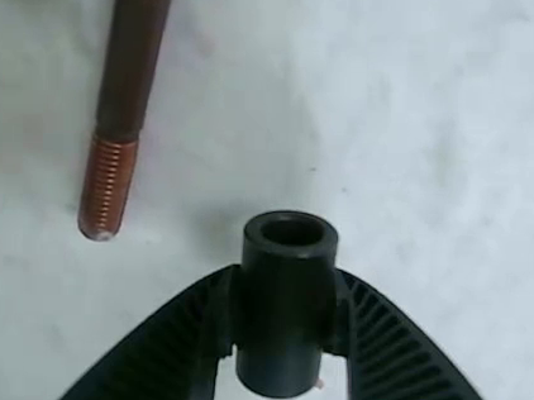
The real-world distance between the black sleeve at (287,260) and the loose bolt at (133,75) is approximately 2 inches.
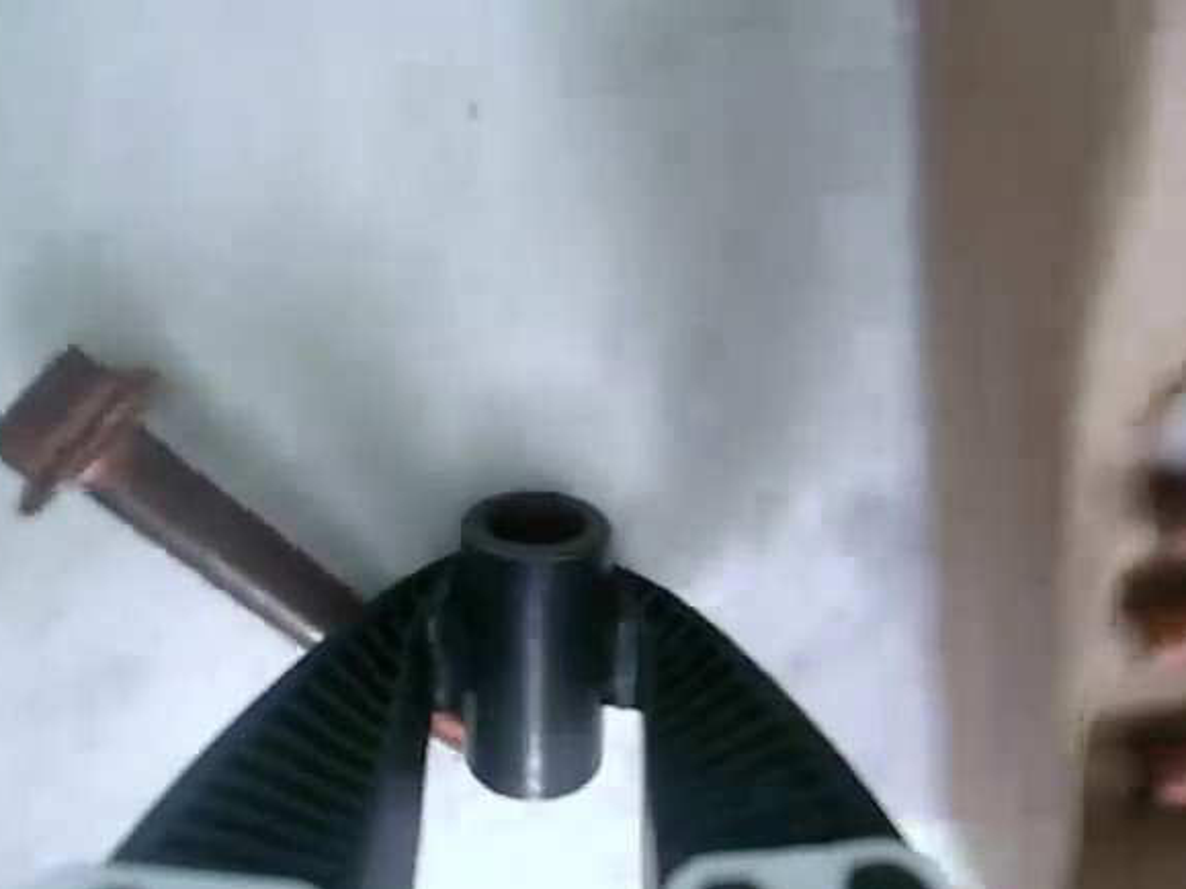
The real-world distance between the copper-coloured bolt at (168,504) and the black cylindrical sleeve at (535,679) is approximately 2 inches.
